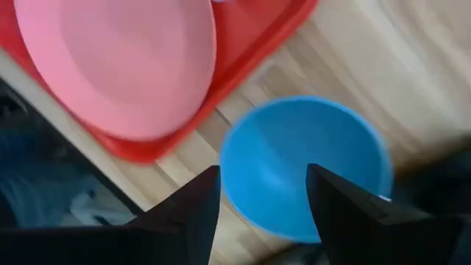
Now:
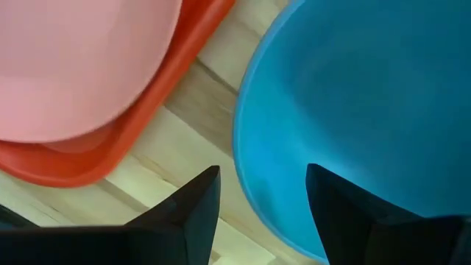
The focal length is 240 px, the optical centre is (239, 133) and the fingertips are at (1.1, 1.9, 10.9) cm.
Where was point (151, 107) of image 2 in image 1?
[188, 130]
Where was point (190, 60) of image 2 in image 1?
[212, 109]
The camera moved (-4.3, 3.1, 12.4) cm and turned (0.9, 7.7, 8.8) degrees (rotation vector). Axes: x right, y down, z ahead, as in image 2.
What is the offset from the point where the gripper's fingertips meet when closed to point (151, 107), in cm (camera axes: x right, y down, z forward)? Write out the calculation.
In image 1: (188, 130)
Lens distortion: small
Corrected for the turn = (188, 130) rotated by (-0.9, -7.7, -8.8) degrees = (154, 144)
Disparity in y = 144 - 107 = 37 px
Pixels from centre = 144 - 133 = 11 px
Depth = (focal length * move down - pixels from centre * move ahead) / disparity = (240 * 3.1 - 11 * 12.4) / 37 = (744 - 136.4) / 37 = 607.6 / 37 = 16.4 cm
Right of the camera = (x - centre x) * depth / focal length = (151 - 239) * 16.4 / 240 = -6.0 cm
Down from the camera = (y - centre y) * depth / focal length = (107 - 133) * 16.4 / 240 = -1.8 cm
Offset = (right, down, depth) - fingertips = (-6.0, -1.8, 16.4) - (1.1, 1.9, 10.9) = (-7.1, -3.7, 5.5) cm
Would the fingertips close on that exact spot? no
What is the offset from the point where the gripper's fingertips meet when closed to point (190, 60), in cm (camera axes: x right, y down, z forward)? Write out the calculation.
In image 1: (212, 109)
Lens distortion: small
Corrected for the turn = (212, 109) rotated by (-0.9, -7.7, -8.8) degrees = (176, 119)
Disparity in y = 119 - 60 = 59 px
Pixels from centre = 119 - 133 = -14 px
Depth = (focal length * move down - pixels from centre * move ahead) / disparity = (240 * 3.1 - (-14) * 12.4) / 59 = (744 - (-173.6)) / 59 = 917.6 / 59 = 15.6 cm
Right of the camera = (x - centre x) * depth / focal length = (190 - 239) * 15.6 / 240 = -3.2 cm
Down from the camera = (y - centre y) * depth / focal length = (60 - 133) * 15.6 / 240 = -4.7 cm
Offset = (right, down, depth) - fingertips = (-3.2, -4.7, 15.6) - (1.1, 1.9, 10.9) = (-4.3, -6.6, 4.7) cm
Would the fingertips close on that exact spot? no
